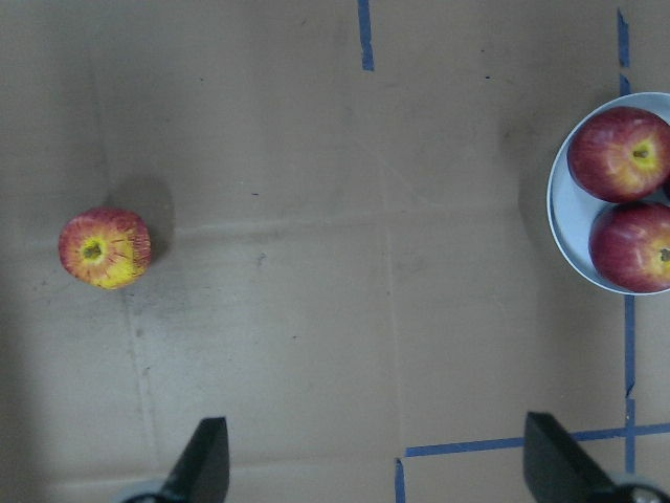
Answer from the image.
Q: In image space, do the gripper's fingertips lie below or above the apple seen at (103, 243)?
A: below
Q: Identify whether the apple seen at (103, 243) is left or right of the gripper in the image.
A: left
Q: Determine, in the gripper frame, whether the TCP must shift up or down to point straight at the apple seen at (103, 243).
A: up
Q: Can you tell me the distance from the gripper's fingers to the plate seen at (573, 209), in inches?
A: 14.7 inches
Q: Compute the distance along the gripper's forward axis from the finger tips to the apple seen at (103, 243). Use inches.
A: 9.4 inches
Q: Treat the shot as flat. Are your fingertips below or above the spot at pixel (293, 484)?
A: above
